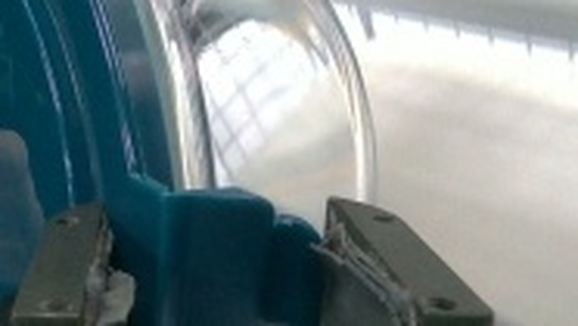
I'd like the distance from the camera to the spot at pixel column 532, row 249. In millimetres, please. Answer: 360mm
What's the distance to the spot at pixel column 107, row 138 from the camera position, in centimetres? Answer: 9.6cm
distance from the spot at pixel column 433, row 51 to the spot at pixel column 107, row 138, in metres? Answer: 0.428m
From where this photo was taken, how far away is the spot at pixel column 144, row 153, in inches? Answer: 3.7in
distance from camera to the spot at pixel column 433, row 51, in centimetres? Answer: 50.0cm
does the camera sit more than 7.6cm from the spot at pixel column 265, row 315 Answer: yes
